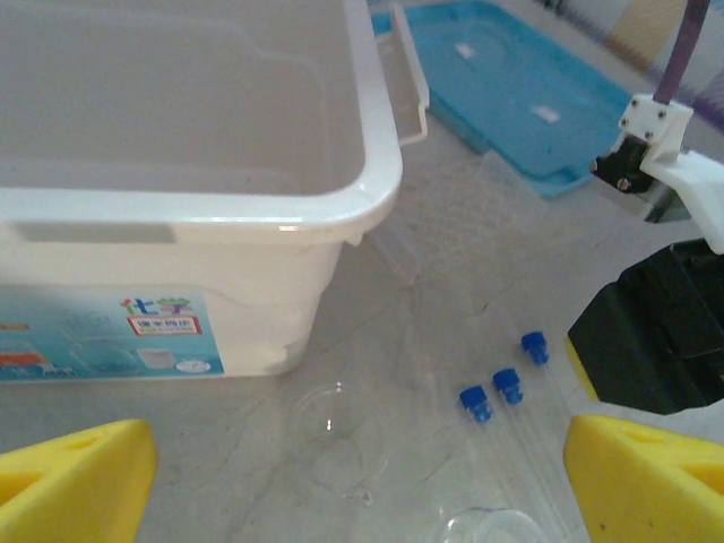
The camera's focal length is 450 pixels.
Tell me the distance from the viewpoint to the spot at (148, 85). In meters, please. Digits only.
0.313

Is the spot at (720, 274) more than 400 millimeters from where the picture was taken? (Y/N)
N.

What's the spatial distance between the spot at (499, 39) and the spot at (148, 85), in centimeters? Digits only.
47.0

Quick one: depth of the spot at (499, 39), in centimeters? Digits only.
58.7

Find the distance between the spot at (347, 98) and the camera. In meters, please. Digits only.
0.191

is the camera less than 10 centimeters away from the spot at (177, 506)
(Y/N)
N.

